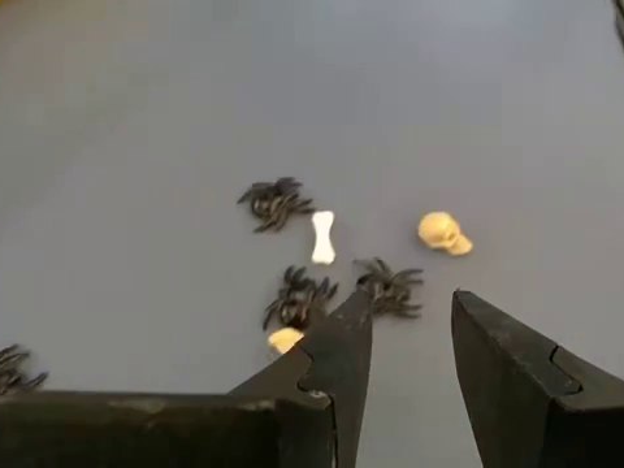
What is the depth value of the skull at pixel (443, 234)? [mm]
In this image, the depth of the skull at pixel (443, 234) is roughly 185 mm.
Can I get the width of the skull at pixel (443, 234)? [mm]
To grasp the skull at pixel (443, 234), the gripper must open about 16 mm.
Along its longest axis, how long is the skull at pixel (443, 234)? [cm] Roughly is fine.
The overall length of the skull at pixel (443, 234) works out to 3 cm.
